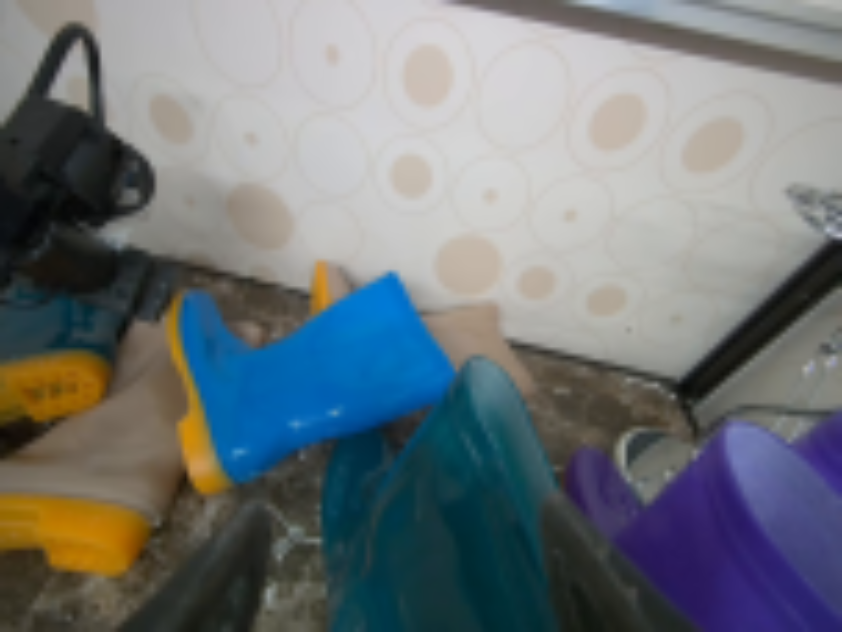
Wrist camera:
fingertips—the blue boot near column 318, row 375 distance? 304 mm.
